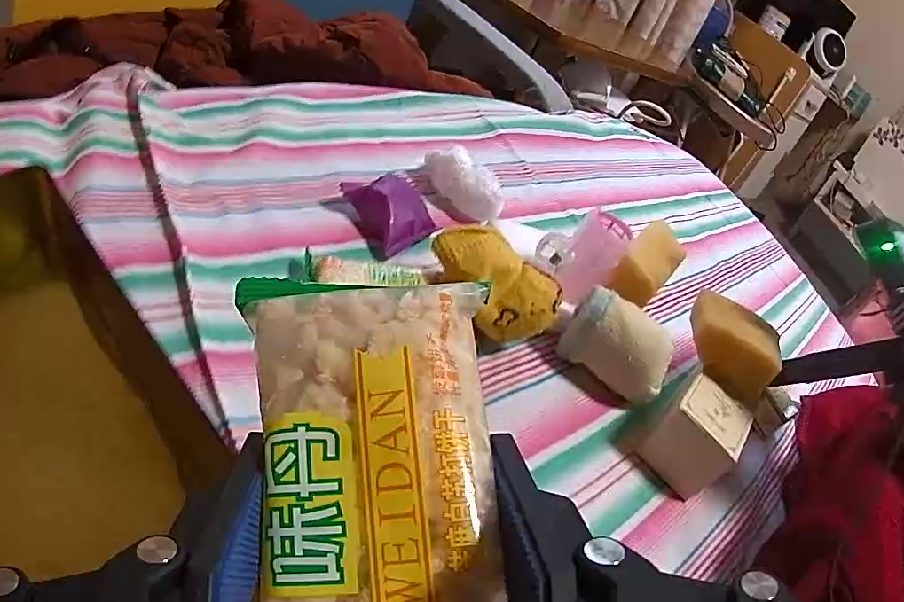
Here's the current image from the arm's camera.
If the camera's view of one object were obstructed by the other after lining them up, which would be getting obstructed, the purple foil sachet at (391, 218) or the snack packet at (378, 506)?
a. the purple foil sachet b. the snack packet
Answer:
a.
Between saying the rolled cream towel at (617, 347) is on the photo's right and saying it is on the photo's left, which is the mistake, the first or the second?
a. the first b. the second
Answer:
b.
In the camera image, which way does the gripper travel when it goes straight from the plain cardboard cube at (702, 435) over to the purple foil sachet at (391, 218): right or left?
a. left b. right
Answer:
a.
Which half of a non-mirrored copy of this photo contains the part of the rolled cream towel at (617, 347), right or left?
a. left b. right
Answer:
b.
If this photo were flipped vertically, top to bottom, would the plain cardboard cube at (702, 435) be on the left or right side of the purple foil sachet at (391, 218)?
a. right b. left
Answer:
a.
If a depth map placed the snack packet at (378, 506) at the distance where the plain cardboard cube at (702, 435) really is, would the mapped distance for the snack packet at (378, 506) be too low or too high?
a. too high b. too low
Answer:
a.
